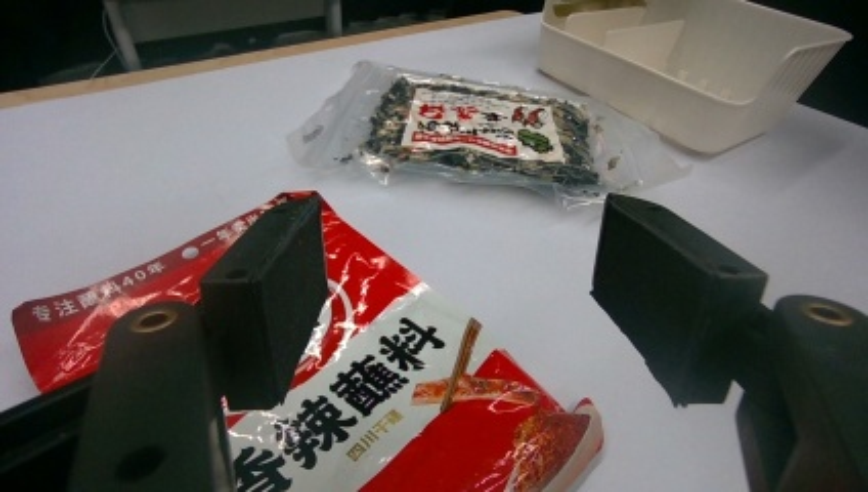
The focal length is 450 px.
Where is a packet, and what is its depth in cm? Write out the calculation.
Location: (465, 130)
Endpoints: (318, 113), (681, 174)
Size in the image = sqrt((681 - 318)^2 + (174 - 113)^2) = 368 px
Real size: about 27.8 cm
Distance from the camera = focal length * real size / size in the image = 450 * 27.8 / 368 = 34.0 cm
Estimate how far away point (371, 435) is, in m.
0.171
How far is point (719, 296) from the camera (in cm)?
7.3
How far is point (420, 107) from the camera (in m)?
0.364
